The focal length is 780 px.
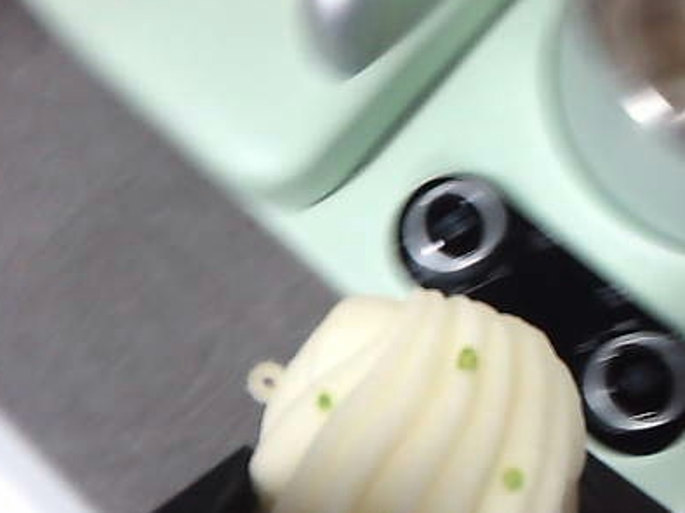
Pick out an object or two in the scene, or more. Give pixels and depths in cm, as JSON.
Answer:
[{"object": "ridged bun", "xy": [419, 512], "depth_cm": 10.0}]

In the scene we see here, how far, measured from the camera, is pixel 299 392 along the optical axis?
11.0 cm

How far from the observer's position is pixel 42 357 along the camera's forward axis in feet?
1.25

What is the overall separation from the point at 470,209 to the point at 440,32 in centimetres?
6.8

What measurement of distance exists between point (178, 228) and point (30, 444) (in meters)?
0.12

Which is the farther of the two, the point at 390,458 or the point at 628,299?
the point at 628,299

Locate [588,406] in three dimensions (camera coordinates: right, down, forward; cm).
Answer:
(8.8, 5.4, 27.3)

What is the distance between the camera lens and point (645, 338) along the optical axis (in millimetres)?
261

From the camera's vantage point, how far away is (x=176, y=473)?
357 mm

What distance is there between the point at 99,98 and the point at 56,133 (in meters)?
0.03

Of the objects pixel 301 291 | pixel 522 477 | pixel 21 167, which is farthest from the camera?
pixel 21 167

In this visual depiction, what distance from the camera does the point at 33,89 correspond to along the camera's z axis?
1.356 feet

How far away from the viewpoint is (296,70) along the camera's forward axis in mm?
289

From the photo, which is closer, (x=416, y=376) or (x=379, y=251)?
(x=416, y=376)

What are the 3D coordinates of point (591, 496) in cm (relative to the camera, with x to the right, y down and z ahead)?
(3.2, 3.1, 9.9)

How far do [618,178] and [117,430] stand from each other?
246mm

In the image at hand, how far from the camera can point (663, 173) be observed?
0.23 metres

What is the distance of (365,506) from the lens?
0.10 m
